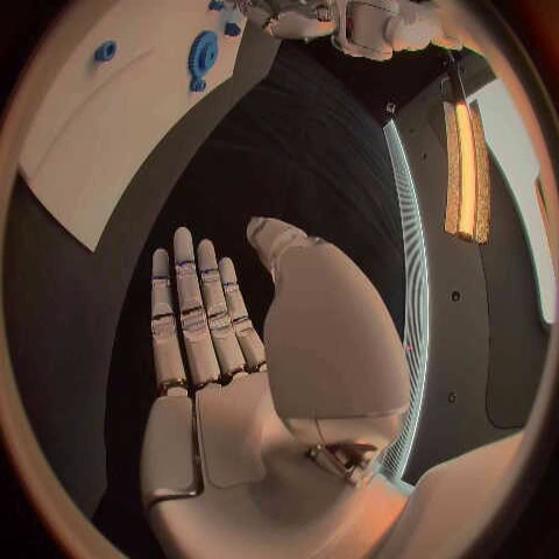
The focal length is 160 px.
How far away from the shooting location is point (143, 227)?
0.718 ft

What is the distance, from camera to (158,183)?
211mm

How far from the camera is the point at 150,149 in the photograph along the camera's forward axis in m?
0.148

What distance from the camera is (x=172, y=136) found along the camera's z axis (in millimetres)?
184

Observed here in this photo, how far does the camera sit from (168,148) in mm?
188

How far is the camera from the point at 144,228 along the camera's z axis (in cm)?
22.5

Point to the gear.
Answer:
[204, 52]

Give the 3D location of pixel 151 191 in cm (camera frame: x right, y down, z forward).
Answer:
(-20.7, -11.9, 20.1)

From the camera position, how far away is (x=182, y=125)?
190mm

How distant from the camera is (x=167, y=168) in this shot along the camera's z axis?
215mm
